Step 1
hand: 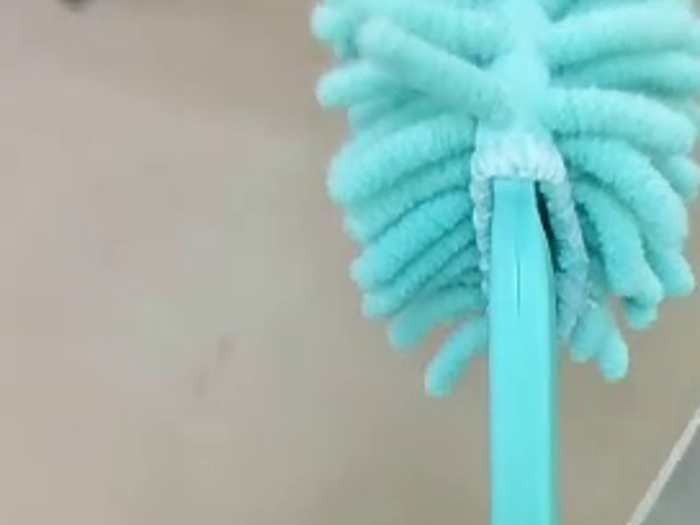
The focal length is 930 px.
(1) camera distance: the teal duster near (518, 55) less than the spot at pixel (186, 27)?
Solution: yes
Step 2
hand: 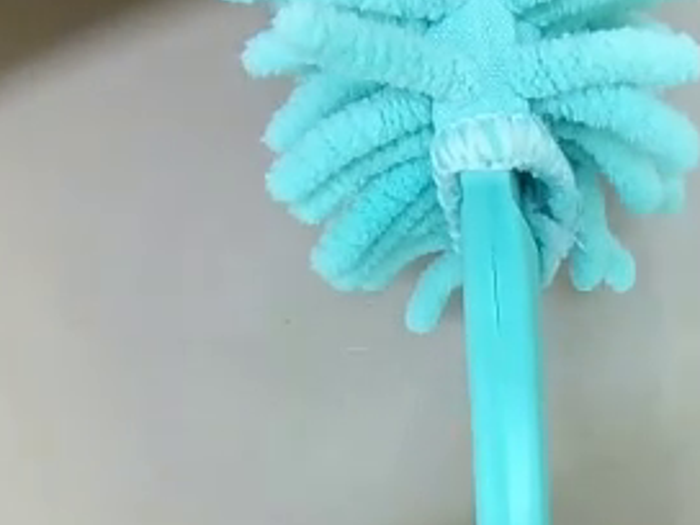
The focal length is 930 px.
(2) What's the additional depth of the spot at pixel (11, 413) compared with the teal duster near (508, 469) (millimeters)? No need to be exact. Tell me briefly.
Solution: Roughly 119 millimeters farther from the camera.
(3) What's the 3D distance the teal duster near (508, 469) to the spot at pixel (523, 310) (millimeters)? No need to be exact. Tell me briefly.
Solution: 21 millimeters or so.
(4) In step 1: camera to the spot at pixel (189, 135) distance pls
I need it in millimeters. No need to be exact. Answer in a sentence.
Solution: It's about 469 millimeters away.
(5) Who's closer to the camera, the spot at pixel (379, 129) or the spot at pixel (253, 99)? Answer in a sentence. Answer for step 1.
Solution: That would be the spot at pixel (379, 129).
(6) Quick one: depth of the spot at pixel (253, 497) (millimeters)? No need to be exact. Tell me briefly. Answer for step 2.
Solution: 220 millimeters from the camera.
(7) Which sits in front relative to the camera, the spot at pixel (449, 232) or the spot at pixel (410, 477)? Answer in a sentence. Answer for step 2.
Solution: It's the spot at pixel (449, 232).
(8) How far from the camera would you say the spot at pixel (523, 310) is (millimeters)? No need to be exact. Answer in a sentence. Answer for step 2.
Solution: That's 118 millimeters.
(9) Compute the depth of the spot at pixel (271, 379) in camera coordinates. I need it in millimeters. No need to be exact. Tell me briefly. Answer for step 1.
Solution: About 452 millimeters.
